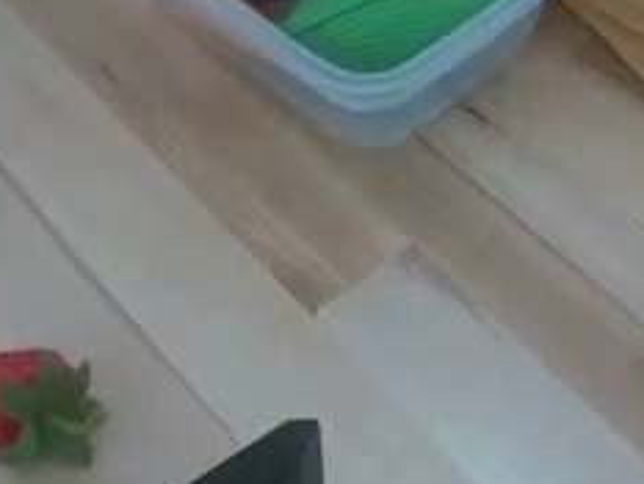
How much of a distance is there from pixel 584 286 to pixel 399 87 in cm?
9.1

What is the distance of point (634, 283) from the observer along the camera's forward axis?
29.7cm

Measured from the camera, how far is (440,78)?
29.9cm

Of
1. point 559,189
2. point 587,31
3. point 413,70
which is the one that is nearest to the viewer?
point 413,70

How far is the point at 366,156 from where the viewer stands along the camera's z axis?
33.9 centimetres

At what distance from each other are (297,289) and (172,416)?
58mm

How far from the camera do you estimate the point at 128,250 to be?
0.321 m

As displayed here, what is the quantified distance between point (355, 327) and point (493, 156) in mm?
89

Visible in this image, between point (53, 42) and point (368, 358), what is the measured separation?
0.630 ft

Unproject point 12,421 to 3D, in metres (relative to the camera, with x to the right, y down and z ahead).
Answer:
(-0.084, 0.050, 0.260)

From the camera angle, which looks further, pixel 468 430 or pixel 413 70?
pixel 413 70

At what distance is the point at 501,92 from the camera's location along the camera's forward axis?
13.84 inches

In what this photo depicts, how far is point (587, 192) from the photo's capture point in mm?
320

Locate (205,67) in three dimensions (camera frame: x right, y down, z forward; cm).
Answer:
(-4.4, -6.8, 37.0)

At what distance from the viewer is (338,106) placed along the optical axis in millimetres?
300

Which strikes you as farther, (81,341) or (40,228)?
(40,228)

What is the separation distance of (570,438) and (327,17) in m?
0.168

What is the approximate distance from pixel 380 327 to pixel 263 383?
4.1cm

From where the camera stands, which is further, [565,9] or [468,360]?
[565,9]

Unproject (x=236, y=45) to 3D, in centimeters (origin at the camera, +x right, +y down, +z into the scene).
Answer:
(-3.3, -7.8, 37.6)

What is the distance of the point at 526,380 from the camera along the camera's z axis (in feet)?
0.918

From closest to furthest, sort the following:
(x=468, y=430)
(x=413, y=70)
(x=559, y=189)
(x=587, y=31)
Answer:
(x=468, y=430), (x=413, y=70), (x=559, y=189), (x=587, y=31)

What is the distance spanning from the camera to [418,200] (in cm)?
32.4
